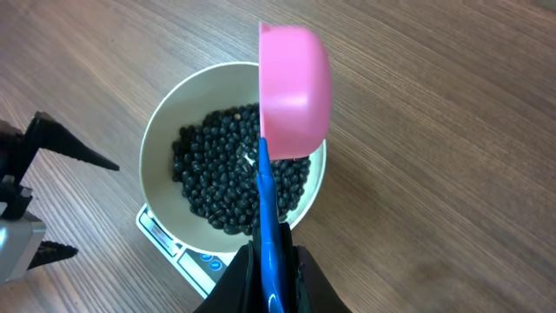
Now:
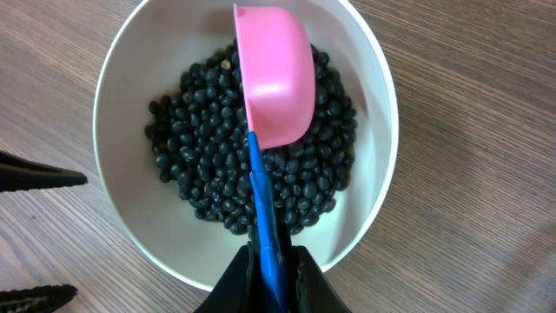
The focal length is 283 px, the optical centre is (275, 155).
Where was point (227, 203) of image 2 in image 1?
[214, 205]
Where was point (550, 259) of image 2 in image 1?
[420, 288]
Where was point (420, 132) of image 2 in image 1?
[352, 188]
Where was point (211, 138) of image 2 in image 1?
[214, 160]
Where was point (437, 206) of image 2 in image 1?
[356, 240]
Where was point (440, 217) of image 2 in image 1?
[357, 249]
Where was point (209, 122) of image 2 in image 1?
[216, 149]
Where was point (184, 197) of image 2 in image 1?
[185, 195]
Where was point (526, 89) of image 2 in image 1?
[416, 173]
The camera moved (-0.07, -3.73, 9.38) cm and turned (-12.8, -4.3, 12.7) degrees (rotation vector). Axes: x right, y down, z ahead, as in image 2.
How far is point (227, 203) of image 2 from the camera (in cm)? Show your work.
Match in image 1: (214, 205)
Lens distortion: small
Corrected for the turn = (214, 205) rotated by (12.8, 4.3, -12.7) degrees = (242, 151)
Shift in y = 151 − 203 = -52 px
Pixels from centre = 151 − 155 = -4 px
Depth = (focal length × move down − pixels from centre × move ahead) / shift = (283 × (-3.73) − (-4) × 9.38) / (-52) = (-1055.59 − (-37.52)) / (-52) = -1018.07 / (-52) = 19.6 cm
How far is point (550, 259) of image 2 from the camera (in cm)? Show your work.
Match in image 1: (420, 288)
Lens distortion: small
Corrected for the turn = (420, 288) rotated by (12.8, 4.3, -12.7) degrees = (456, 186)
Shift in x = 456 − 550 = -94 px
Pixels from centre = 456 − 275 = 181 px
Depth = (focal length × move right − pixels from centre × move ahead) / shift = (283 × (-0.07) − 181 × 9.38) / (-94) = (-19.81 − 1697.78) / (-94) = -1717.59 / (-94) = 18.3 cm
